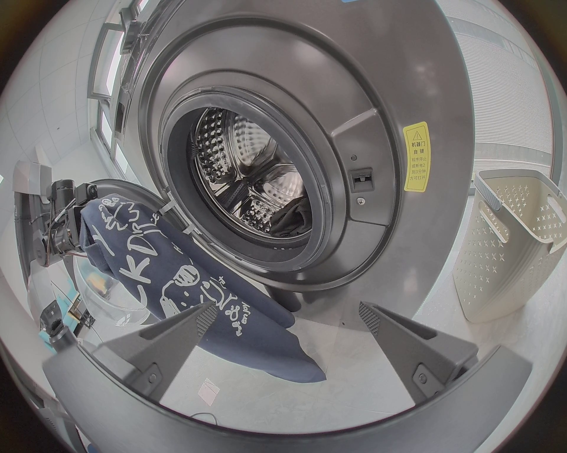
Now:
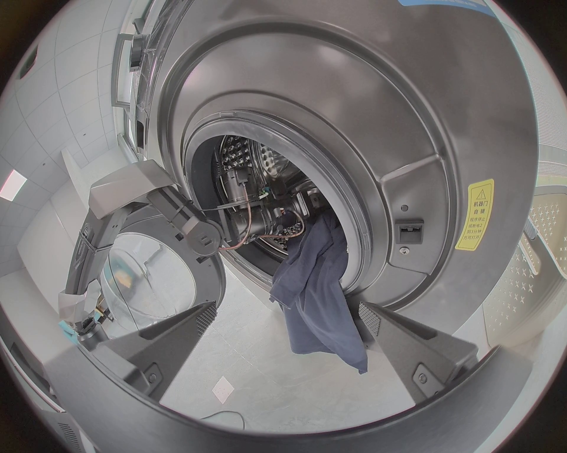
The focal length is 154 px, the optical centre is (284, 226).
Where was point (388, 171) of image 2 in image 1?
[336, 126]
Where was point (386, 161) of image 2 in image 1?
[334, 118]
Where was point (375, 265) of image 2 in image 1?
[338, 220]
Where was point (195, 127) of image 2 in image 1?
[175, 103]
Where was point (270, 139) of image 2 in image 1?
[240, 106]
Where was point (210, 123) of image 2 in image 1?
[190, 98]
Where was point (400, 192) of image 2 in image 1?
[348, 143]
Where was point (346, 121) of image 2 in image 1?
[301, 89]
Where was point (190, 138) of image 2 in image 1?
[170, 114]
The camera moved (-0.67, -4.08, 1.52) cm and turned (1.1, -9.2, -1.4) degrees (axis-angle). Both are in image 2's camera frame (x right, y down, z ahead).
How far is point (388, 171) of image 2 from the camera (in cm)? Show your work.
Match in image 1: (336, 126)
Lens distortion: too large to triangulate
Estimated depth: about 8.4 cm
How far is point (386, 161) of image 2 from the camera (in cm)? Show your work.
Match in image 1: (334, 118)
Lens distortion: too large to triangulate
Estimated depth: about 8.1 cm
